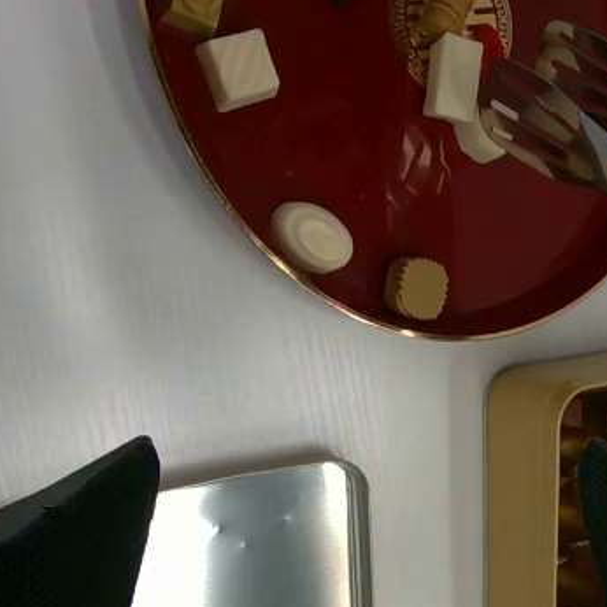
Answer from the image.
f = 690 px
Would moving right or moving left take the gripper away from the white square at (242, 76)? right
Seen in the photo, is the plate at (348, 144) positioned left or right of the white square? right
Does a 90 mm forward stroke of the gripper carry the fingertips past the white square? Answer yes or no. No.
